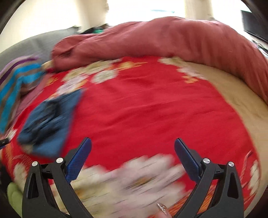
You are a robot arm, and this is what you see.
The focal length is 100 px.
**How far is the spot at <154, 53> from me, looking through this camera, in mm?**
around 486 mm

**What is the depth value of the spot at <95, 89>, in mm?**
around 332 mm

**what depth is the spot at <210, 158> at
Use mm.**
around 111 mm

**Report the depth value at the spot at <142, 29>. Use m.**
around 0.459 m

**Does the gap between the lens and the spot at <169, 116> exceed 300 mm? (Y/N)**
N

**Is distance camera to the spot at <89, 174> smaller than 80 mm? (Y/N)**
N

